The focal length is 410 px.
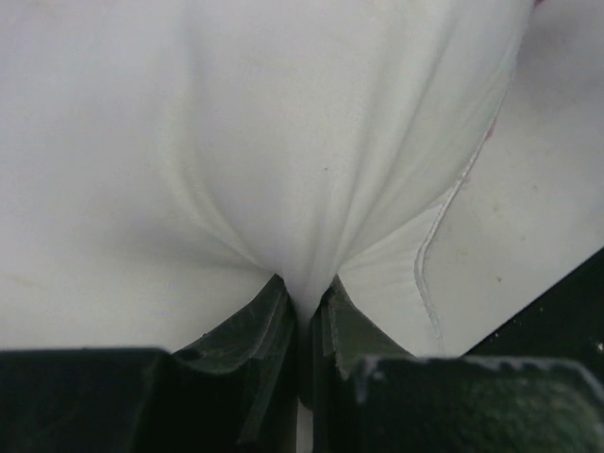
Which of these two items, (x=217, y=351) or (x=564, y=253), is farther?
(x=564, y=253)

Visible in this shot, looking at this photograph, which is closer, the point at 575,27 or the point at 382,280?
the point at 382,280

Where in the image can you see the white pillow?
(285, 142)

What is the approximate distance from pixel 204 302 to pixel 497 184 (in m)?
0.30

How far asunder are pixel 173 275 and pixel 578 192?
417 mm

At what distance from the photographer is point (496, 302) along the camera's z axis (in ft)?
1.27

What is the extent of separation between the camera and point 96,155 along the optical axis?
311 millimetres

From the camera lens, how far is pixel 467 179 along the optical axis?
40.0 cm

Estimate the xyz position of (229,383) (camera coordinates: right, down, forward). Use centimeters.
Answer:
(-0.9, 2.0, 5.2)

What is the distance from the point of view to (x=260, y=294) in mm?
114

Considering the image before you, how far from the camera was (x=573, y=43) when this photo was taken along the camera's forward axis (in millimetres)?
450

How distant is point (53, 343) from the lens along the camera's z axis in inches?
12.08

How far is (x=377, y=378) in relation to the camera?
0.104 ft

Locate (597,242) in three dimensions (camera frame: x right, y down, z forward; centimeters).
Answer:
(31.8, 1.7, 41.8)

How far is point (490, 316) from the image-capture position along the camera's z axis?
15.10 inches

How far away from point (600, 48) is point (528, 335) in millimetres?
347

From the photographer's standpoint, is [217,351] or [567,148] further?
[567,148]

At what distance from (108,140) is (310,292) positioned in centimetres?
24.8
